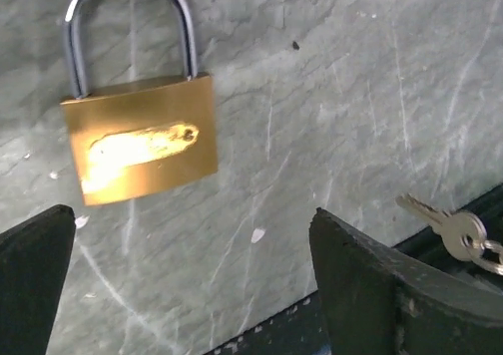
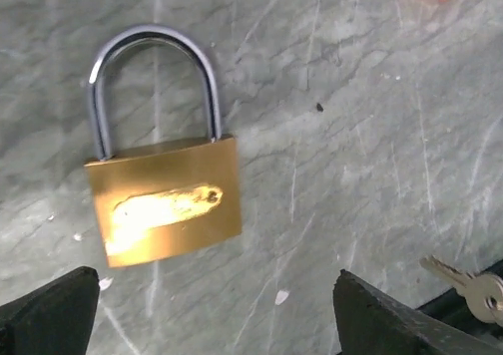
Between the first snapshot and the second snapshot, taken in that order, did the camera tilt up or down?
up

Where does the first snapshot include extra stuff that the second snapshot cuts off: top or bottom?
bottom

